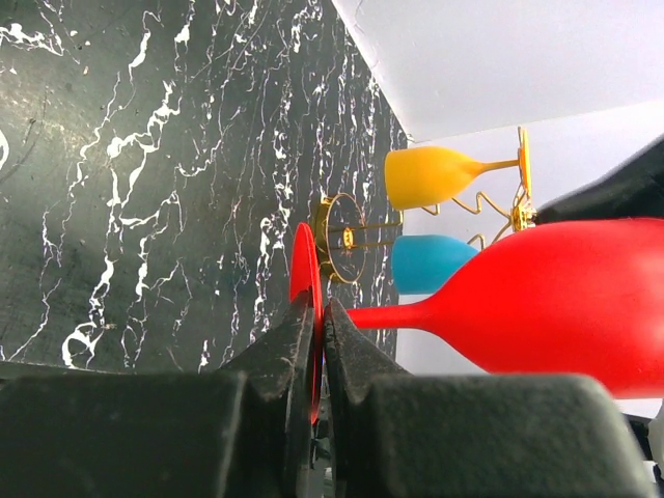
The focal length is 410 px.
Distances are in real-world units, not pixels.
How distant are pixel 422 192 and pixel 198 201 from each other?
27.1 cm

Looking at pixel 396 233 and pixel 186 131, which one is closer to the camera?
pixel 186 131

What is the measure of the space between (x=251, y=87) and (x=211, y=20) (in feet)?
0.291

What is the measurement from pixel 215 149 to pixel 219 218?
77mm

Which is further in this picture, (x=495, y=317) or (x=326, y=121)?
(x=326, y=121)

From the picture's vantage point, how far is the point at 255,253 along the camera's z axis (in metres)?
0.511

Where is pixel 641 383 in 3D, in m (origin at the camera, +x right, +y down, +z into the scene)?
(0.115, 0.048, 0.146)

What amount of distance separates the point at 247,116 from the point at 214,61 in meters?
0.074

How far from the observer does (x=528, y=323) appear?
0.150 meters

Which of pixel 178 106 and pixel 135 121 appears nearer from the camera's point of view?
pixel 135 121

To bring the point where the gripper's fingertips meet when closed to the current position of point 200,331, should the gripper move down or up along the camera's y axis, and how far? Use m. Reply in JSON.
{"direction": "down", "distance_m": 0.064}

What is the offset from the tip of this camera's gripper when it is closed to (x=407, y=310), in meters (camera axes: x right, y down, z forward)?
(0.035, 0.005, 0.014)

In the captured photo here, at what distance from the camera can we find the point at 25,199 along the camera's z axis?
0.938 feet

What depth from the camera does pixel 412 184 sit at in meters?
0.511

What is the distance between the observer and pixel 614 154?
91.5cm

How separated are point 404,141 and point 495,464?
112.3 centimetres

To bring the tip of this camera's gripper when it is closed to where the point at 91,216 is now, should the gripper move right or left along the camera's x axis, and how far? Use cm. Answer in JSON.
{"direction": "left", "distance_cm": 18.7}

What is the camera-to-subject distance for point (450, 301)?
160 mm

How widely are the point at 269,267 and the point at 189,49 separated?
0.879ft

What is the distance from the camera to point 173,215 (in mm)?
400

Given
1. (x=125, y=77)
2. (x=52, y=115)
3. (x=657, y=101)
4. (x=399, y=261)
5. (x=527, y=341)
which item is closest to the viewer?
(x=527, y=341)

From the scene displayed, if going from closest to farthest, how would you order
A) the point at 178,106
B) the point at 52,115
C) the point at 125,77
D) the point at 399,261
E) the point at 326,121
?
the point at 52,115
the point at 125,77
the point at 178,106
the point at 399,261
the point at 326,121

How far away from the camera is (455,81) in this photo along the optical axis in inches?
37.44

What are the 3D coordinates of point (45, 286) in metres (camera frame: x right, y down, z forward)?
(-0.204, 0.026, 0.293)

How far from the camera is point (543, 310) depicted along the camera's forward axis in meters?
0.149

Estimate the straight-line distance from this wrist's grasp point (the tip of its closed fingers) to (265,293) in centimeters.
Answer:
38.0

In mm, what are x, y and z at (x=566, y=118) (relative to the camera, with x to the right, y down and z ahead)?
(604, -331, 1001)
